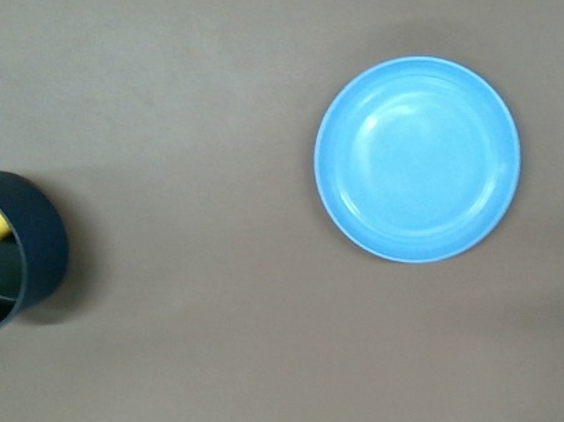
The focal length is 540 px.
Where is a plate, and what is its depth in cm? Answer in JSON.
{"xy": [417, 149], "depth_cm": 53.9}
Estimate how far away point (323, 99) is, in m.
0.541
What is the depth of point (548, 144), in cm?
53.1
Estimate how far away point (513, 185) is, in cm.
52.1
